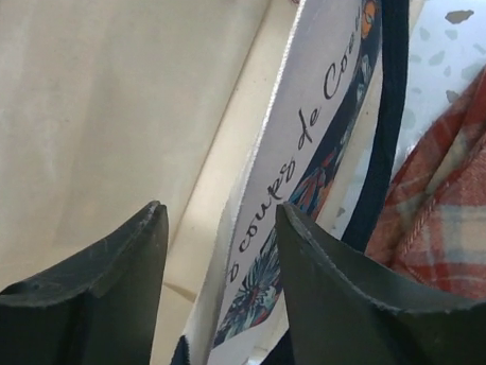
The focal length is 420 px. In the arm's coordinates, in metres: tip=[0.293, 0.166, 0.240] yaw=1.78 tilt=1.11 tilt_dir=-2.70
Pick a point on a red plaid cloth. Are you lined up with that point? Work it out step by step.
Red plaid cloth: pixel (466, 225)
Where the gripper would land if lowered vertically: (230, 211)
Offset right in the picture: about 0.094 m
Offset up in the picture: about -0.001 m
Picture right, in the arm's axes = (cos(yaw), sin(yaw)) = (cos(1.78), sin(1.78)) = (-0.208, 0.978)
Picture up, in the arm's axes = (-sin(yaw), cos(yaw)) = (-0.978, -0.208)
Move = offset right * picture right + offset up * picture up = 0.094 * (-0.208, 0.978) + (-0.001) * (-0.978, -0.208) = (-0.019, 0.092) m
Goal = tip + move = (0.293, 0.166) + (-0.019, 0.092) = (0.274, 0.258) m
Distance to move = sqrt((-0.019)^2 + 0.092^2) = 0.094 m
Lined up (within 0.02 m)? 0.094 >= 0.02, so no
